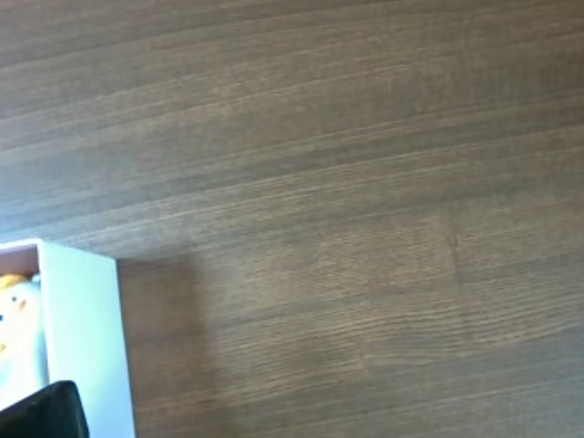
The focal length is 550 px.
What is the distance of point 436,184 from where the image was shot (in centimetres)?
39.0

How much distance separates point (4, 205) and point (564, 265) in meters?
0.411

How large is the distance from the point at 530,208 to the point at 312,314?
17.1 cm

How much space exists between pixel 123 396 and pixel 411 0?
0.358 metres

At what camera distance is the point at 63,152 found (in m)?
0.442

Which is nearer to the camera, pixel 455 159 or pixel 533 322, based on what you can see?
pixel 533 322

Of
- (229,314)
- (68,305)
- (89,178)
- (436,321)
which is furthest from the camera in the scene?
(89,178)

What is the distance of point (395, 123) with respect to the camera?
0.405 metres

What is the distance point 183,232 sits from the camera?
0.413 metres

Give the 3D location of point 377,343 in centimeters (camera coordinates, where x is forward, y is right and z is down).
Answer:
(37.4, 5.9, 8.5)

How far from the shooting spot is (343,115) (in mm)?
412

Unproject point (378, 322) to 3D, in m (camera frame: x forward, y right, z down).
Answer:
(0.377, 0.061, 0.071)

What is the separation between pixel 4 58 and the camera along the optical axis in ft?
1.533

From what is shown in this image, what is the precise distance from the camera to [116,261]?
0.416 metres

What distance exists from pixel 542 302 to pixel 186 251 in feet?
0.829

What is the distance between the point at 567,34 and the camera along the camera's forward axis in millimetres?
398

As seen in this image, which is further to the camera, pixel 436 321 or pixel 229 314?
pixel 229 314

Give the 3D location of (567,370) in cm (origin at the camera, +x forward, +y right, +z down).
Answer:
(35.0, 18.5, 10.2)

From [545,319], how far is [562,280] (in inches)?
1.18

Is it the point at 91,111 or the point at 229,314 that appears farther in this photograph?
the point at 91,111

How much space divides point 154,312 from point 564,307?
0.935ft

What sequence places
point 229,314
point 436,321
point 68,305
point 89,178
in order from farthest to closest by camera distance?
point 89,178, point 229,314, point 436,321, point 68,305

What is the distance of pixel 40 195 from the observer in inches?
17.21
